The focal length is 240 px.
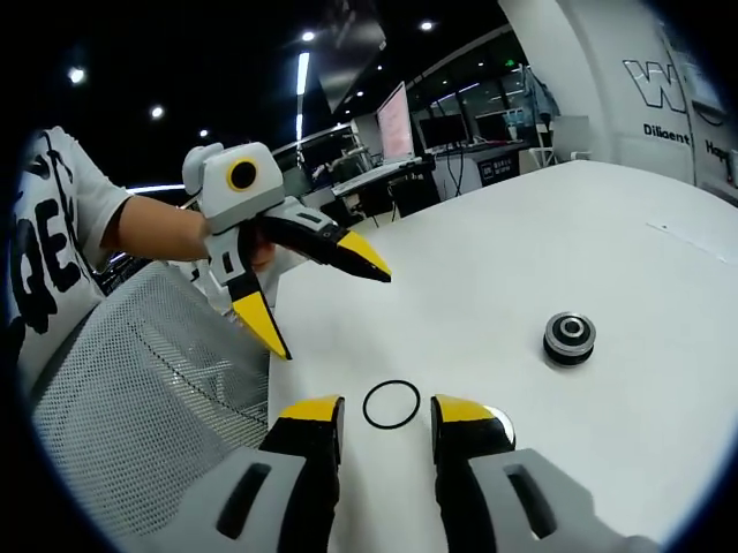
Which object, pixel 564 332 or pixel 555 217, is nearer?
pixel 564 332

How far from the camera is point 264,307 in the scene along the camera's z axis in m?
0.14

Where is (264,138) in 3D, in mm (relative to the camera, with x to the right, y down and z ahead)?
(-2335, -2928, 3905)

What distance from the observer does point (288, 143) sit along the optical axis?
14.460 ft

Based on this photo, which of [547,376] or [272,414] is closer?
[547,376]

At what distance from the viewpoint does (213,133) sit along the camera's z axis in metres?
2.77

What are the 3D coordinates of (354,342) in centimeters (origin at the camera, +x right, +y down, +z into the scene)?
(-2.5, 5.9, 23.7)

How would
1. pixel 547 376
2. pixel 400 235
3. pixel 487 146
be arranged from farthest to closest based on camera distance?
1. pixel 487 146
2. pixel 400 235
3. pixel 547 376

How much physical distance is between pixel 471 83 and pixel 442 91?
2.236 ft

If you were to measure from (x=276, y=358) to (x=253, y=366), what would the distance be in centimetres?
3.3

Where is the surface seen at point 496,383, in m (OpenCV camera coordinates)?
(0.080, 0.069, 0.145)

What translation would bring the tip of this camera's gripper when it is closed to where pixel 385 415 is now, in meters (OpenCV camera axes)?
(0.000, 0.031, 0.030)

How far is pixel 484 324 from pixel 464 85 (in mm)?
4456

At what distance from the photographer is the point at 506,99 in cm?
242.0

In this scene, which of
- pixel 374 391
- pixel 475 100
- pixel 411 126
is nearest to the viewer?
pixel 374 391

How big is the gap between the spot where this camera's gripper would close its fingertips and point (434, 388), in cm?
5.2

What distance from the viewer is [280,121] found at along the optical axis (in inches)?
142.16

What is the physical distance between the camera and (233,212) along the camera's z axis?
16.8 centimetres

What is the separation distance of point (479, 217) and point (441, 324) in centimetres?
28.3

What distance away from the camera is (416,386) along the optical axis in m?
0.17

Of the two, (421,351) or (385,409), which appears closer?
(385,409)

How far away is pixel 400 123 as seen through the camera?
2.015 feet

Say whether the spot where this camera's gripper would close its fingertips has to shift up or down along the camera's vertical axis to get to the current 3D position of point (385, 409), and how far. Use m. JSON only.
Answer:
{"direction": "down", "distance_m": 0.029}

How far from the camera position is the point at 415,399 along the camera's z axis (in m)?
0.16

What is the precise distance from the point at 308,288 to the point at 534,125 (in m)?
2.49

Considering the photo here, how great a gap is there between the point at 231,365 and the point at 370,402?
16.9cm

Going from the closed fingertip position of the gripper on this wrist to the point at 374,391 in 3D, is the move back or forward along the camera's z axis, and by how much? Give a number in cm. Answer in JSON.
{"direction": "forward", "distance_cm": 5.3}
